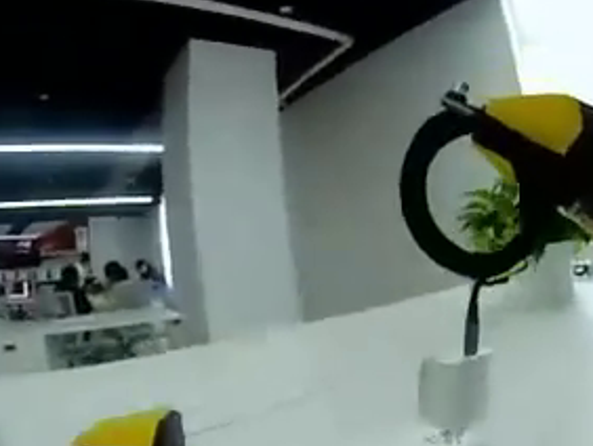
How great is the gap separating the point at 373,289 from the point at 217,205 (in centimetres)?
132.9

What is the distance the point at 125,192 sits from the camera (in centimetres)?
546.7

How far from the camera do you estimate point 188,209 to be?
293.0 cm

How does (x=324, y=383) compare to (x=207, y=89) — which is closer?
(x=324, y=383)

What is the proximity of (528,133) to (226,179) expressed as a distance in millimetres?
2888

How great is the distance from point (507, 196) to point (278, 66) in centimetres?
312.1

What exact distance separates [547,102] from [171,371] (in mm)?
776

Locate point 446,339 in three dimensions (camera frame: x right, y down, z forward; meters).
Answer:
(0.248, 0.202, 0.709)

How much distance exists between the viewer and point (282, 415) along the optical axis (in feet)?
1.525

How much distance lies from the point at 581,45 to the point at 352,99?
74.45 inches

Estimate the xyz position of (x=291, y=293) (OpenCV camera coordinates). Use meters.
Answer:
(-0.047, 0.492, 3.131)

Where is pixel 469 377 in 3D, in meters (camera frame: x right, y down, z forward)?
(0.092, 0.087, 0.222)

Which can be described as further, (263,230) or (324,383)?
(263,230)

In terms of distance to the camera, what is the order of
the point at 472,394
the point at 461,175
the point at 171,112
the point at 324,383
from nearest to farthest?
the point at 472,394, the point at 324,383, the point at 461,175, the point at 171,112

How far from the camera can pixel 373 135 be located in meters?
3.292

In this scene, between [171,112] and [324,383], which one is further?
[171,112]

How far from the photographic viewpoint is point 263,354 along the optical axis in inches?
33.35

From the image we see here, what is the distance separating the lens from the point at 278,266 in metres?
3.112

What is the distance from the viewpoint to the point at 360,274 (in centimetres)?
345.6

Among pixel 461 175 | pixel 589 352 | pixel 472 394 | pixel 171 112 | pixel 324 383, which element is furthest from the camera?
pixel 171 112

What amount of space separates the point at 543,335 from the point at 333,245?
10.312ft

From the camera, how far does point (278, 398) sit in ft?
1.744

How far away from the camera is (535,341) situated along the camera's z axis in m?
0.559
